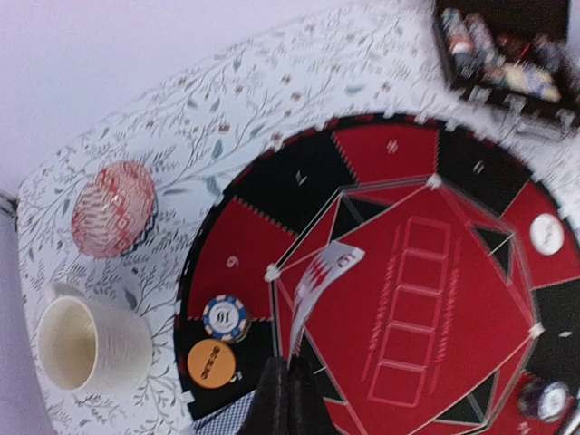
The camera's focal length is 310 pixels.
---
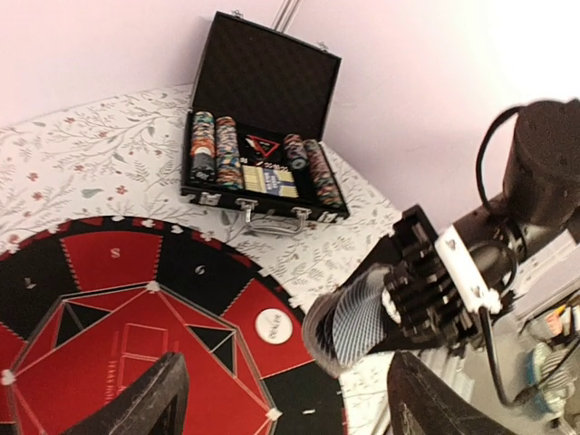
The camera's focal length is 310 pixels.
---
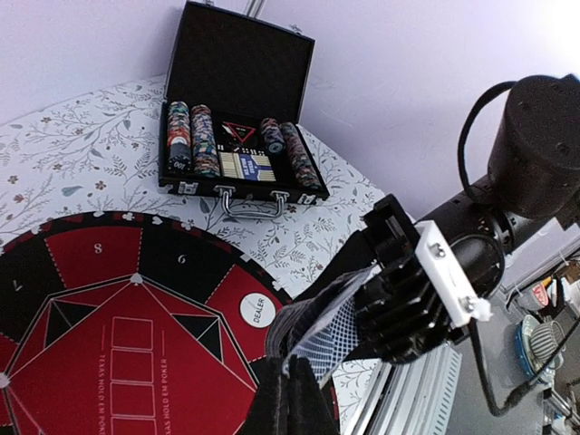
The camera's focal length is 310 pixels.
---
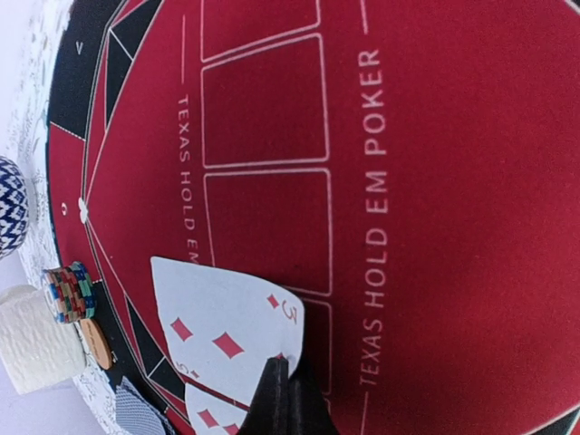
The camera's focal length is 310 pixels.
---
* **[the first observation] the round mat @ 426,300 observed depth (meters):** 0.268
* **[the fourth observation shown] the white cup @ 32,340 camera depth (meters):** 0.200
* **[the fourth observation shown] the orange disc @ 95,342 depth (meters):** 0.194
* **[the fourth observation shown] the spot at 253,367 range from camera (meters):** 0.101
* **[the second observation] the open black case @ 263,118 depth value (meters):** 0.605
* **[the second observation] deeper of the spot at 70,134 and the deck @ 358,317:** spot at 70,134
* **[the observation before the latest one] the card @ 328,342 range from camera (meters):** 0.150
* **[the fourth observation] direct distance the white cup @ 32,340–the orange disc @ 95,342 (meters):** 0.087
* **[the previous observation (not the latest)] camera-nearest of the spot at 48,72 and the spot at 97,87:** spot at 48,72
